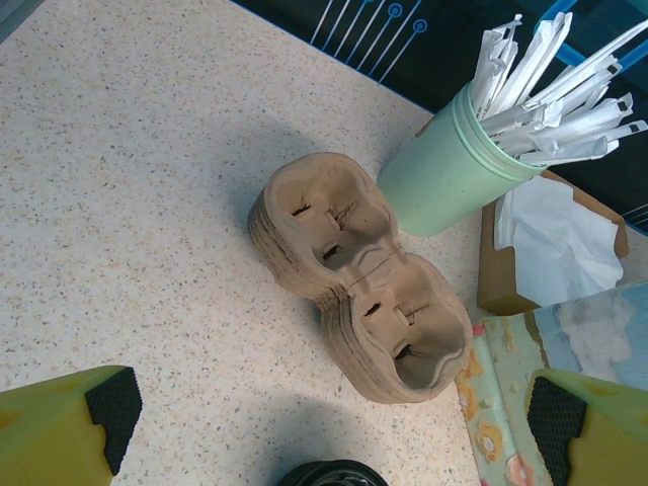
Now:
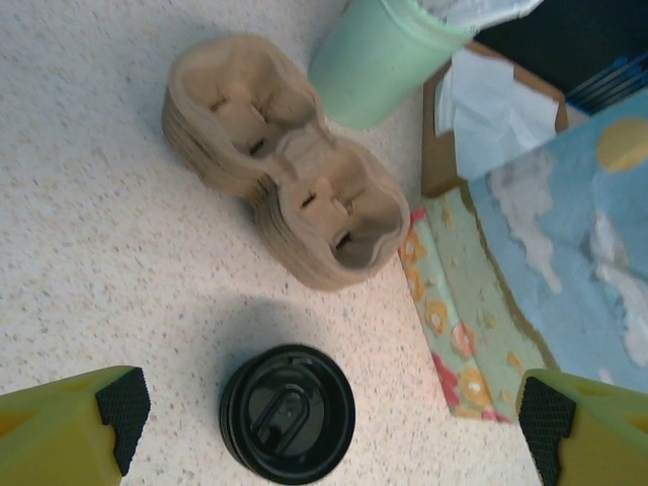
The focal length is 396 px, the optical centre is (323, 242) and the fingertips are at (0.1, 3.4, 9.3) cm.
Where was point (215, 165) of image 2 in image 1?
[293, 270]
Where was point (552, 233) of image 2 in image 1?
[630, 383]
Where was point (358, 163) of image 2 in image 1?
[426, 279]
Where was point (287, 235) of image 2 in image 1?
[354, 346]
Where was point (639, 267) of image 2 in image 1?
out of view
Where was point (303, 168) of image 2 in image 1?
[375, 281]
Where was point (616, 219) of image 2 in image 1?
out of view
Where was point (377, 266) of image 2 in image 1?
[438, 387]
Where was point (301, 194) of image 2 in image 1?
[369, 305]
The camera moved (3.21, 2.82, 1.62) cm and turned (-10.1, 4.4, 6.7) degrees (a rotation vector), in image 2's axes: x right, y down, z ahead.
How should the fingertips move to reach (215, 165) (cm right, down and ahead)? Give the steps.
Same point in image 1: (293, 270)
Lens distortion: small
With the camera's turn undone = (293, 270) rotated by (10.1, -4.4, -6.7) degrees = (261, 205)
Shift in x = 261 - 215 = 46 px
Pixels from centre = 261 - 323 = -62 px
Depth = (focal length * move right - pixels from centre * move ahead) / shift = (396 * 3.21 - (-62) * 1.62) / 46 = (1271.16 - (-100.44)) / 46 = 1371.6 / 46 = 29.8 cm
Right of the camera = (x - centre x) * depth / focal length = (215 - 323) * 29.8 / 396 = -8.1 cm
Down from the camera = (y - centre y) * depth / focal length = (165 - 242) * 29.8 / 396 = -5.8 cm
Offset = (right, down, depth) - fingertips = (-8.1, -5.8, 29.8) - (0.1, 3.4, 9.3) = (-8.2, -9.2, 20.5) cm
Between the fingers? no
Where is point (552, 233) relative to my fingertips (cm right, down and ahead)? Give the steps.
Same point in image 1: (630, 383)
Lens distortion: small
With the camera's turn undone = (630, 383) rotated by (10.1, -4.4, -6.7) degrees = (583, 272)
Shift in y = 272 - 233 = 39 px
Pixels from centre = 272 - 242 = 30 px
Depth = (focal length * move down - pixels from centre * move ahead) / shift = (396 * 2.82 - 30 * 1.62) / 39 = (1116.72 - 48.6) / 39 = 1068.12 / 39 = 27.4 cm
Right of the camera: about 16.0 cm
Down from the camera: about -0.6 cm
Offset = (right, down, depth) - fingertips = (16.0, -0.6, 27.4) - (0.1, 3.4, 9.3) = (15.9, -4.0, 18.1) cm
Between the fingers? no
